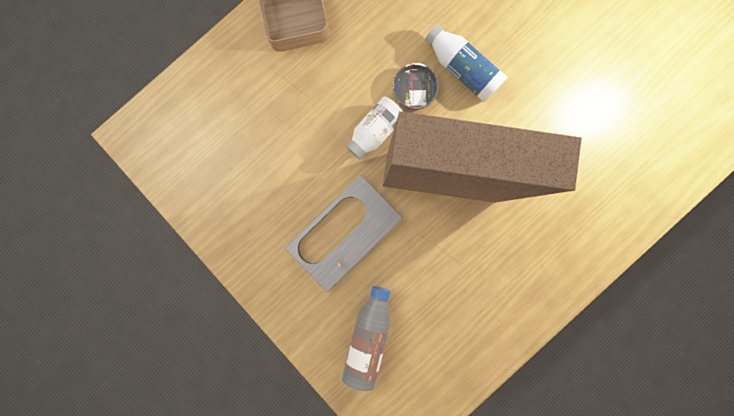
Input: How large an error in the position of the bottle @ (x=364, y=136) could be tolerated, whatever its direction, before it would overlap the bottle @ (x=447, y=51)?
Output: 0.102 meters
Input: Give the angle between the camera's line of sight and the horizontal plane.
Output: 88°
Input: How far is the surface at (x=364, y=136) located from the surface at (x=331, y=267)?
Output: 0.208 meters
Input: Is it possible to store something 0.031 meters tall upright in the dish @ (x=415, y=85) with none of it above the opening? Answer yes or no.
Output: no
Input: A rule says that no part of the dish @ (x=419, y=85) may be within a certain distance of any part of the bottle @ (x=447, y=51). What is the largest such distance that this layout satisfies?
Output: 0.017 meters
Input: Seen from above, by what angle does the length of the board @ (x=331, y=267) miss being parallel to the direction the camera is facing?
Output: 50°
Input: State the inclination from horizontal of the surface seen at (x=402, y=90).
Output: 0°
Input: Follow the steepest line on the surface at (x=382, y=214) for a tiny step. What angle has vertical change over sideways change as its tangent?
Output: 0°
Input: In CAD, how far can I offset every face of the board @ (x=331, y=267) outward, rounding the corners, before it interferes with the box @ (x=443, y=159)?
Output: 0.013 meters
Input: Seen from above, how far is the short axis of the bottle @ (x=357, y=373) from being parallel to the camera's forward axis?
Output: 76°
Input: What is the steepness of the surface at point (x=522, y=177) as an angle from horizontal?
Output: 1°
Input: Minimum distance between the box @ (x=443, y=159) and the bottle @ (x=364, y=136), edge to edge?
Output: 0.015 meters
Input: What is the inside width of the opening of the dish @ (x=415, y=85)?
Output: 0.068 meters
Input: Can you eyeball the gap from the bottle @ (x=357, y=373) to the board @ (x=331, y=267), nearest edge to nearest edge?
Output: 0.042 meters
